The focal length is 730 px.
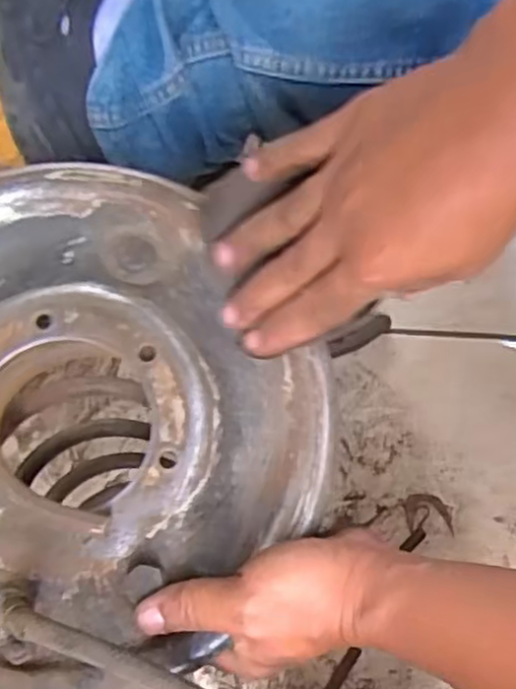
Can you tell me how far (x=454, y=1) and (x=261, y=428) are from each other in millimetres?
266

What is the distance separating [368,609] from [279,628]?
0.041 meters

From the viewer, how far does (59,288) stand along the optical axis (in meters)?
0.411

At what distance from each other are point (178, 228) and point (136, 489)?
0.447ft

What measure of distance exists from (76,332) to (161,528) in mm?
112

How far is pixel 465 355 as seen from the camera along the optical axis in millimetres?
685

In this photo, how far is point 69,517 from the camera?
345 mm

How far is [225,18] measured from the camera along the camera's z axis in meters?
0.524

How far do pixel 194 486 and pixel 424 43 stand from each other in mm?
294

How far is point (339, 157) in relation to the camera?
13.49 inches

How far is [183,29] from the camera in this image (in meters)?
0.553

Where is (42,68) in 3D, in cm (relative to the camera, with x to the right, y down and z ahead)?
(-14.0, -17.1, 56.7)

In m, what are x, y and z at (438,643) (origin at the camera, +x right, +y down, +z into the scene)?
(0.074, 0.122, 0.274)

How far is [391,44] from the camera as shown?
489mm

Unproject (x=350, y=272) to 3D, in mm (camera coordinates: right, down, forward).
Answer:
(41, -27, 333)

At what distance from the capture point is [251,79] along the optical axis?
1.712 ft

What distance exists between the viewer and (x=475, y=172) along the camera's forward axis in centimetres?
29.9
